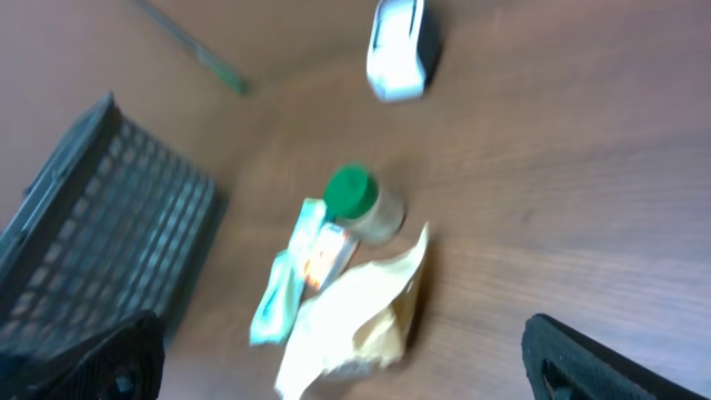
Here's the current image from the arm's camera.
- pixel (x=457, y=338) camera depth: 34.2 centimetres
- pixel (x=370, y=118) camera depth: 58.8 centimetres
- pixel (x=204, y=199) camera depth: 71.0 centimetres
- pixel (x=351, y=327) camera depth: 32.5 centimetres
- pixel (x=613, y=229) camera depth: 30.4 centimetres
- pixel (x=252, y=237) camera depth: 63.8 centimetres
